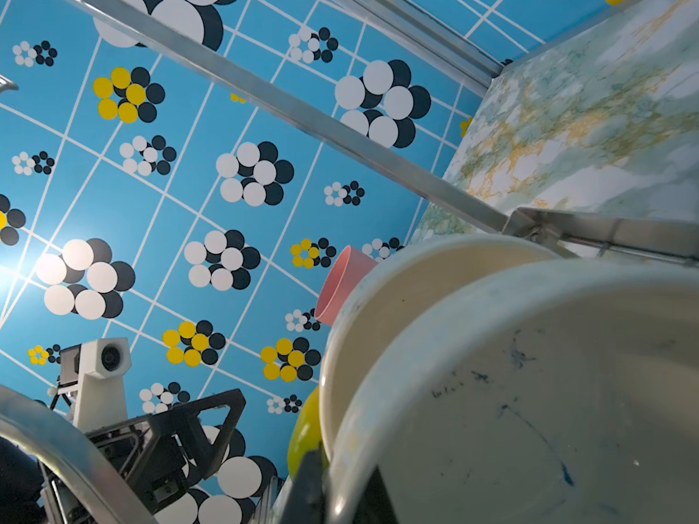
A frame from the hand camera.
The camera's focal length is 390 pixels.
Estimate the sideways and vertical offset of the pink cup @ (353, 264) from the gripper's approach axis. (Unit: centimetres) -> Right: 2.8 centimetres; down: 8.7 centimetres
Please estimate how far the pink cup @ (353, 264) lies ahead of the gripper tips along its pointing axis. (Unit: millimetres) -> About 263 millimetres
